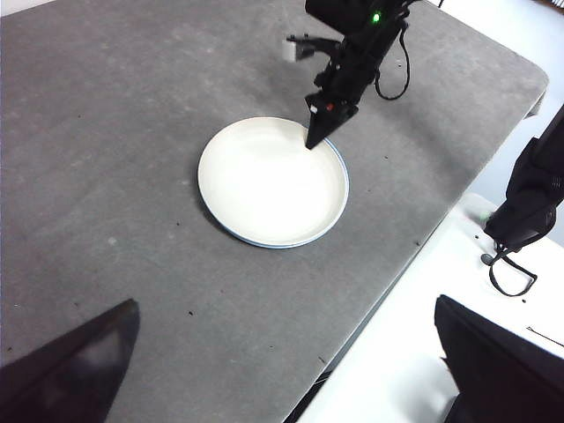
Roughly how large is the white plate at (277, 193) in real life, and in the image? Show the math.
Physical size ≈ 21.2 cm
Opposite edges: (206, 145), (337, 219)
Apparent size = √((337 - 206)² + (219 - 145)²) = 150 px
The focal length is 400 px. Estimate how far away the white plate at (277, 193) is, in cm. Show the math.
Distance = focal length × physical size / apparent size = 400 × 21.2 / 150 = 56.5 cm
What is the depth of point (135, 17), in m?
0.75
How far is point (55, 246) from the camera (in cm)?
47.7
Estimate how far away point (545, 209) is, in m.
0.49
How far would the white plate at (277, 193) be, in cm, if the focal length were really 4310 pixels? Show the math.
Distance = focal length × physical size / apparent size = 4310 × 21.2 / 150 = 609.1 cm
